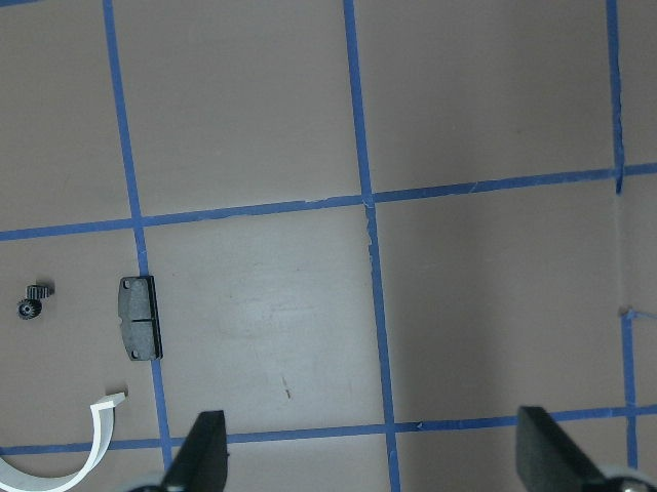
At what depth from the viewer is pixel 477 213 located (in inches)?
18.42

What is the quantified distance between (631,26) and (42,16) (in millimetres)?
577

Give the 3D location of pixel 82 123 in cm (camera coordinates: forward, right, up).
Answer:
(48.8, -25.5, 12.8)

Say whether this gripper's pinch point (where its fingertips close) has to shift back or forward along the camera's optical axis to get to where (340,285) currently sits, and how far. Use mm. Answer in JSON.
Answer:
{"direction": "forward", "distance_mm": 324}

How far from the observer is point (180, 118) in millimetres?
481

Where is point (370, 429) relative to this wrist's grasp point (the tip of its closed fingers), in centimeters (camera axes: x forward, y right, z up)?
(33.4, 2.8, -13.2)

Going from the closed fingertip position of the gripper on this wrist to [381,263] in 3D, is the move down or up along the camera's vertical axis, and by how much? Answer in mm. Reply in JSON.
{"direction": "up", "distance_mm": 41}

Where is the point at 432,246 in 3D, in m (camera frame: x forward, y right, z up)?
(0.474, 0.101, 0.001)

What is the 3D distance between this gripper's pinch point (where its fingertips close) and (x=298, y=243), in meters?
0.332

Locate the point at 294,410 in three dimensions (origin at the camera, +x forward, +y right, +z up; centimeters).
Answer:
(49.9, -3.9, -17.1)

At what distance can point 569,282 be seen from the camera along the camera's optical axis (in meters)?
0.467

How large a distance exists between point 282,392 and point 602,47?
1.509 feet

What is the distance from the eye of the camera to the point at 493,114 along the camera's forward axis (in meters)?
0.459

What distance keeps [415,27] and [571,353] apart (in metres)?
0.355

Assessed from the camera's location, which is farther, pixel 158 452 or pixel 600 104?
pixel 158 452

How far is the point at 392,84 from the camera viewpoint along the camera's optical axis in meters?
0.463

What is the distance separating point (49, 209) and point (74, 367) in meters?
0.171

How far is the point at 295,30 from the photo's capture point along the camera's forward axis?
46.5cm

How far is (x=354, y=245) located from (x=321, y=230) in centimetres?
3.7

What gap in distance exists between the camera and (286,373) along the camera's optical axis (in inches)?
19.53

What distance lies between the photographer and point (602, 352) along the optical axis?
1.545 feet

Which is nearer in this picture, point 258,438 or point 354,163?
point 354,163

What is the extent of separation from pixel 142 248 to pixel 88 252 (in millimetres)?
58

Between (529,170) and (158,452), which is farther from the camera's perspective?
(158,452)

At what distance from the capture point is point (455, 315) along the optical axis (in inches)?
18.83
